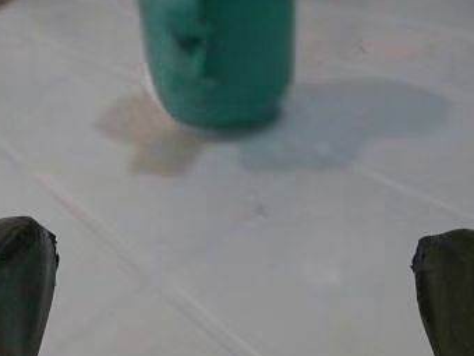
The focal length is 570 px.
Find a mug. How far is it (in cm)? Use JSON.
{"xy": [215, 18], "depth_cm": 24.1}
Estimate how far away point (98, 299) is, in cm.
19.5
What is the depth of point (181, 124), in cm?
31.1
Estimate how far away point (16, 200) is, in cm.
25.7
